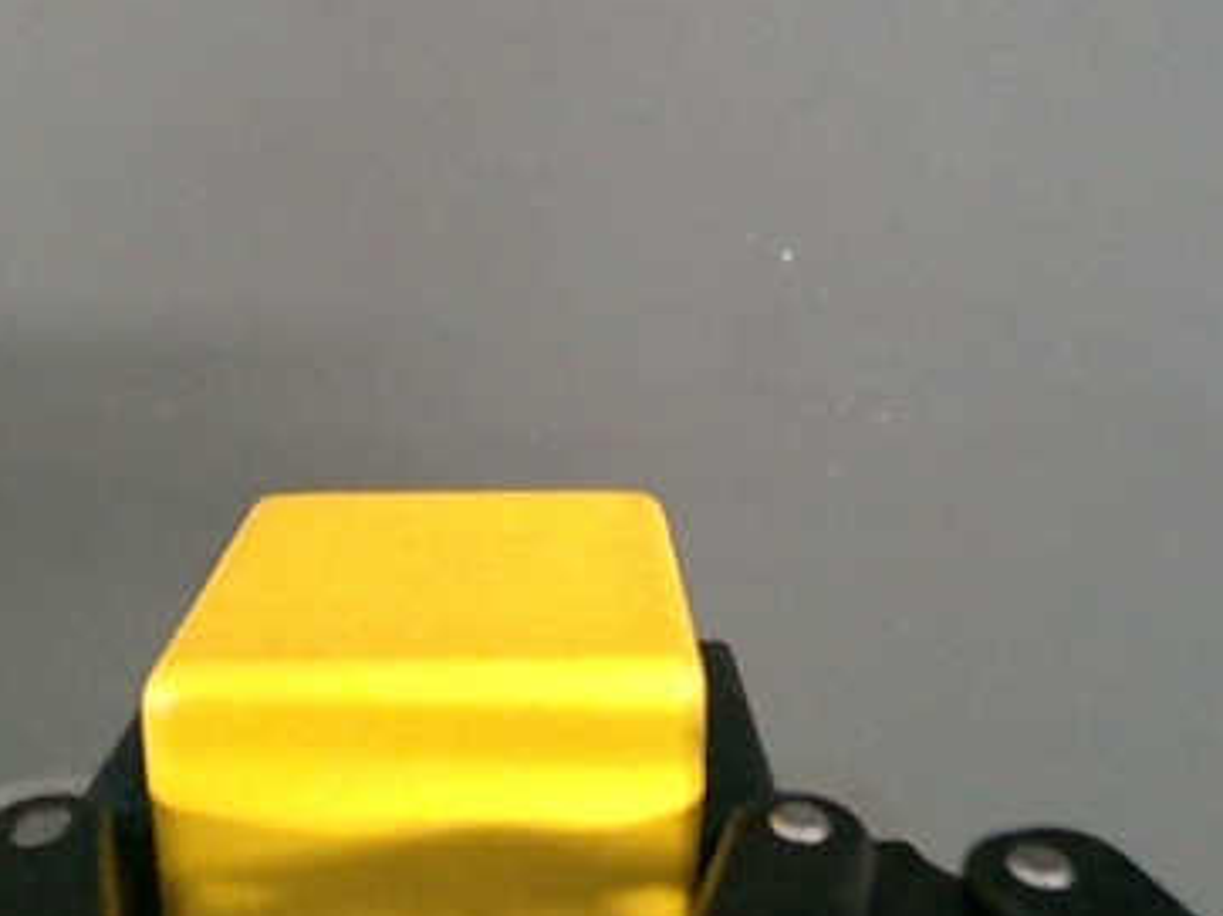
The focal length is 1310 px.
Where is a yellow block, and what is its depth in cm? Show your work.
Position in the image: (423, 708)
Opposite edges: (150, 782), (701, 782)
Span in pixels = 701 − 150 = 551 px
True span ≈ 4.7 cm
Depth = focal length × true span ÷ span in pixels = 1310 × 4.7 ÷ 551 = 11.2 cm
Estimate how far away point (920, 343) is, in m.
0.568
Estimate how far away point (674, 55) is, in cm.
54.0
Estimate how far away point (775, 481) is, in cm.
58.5
